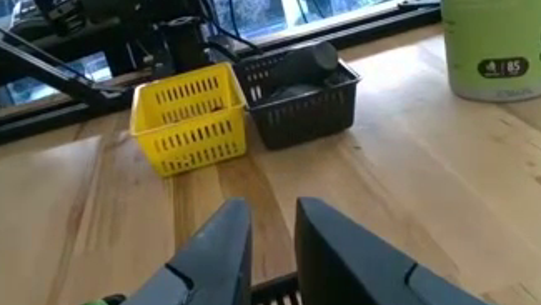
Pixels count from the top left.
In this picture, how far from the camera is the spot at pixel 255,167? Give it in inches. 20.0
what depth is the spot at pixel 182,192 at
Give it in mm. 496
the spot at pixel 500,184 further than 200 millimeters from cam yes
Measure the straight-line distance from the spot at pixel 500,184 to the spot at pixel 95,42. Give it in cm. 89.9
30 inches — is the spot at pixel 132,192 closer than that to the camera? yes
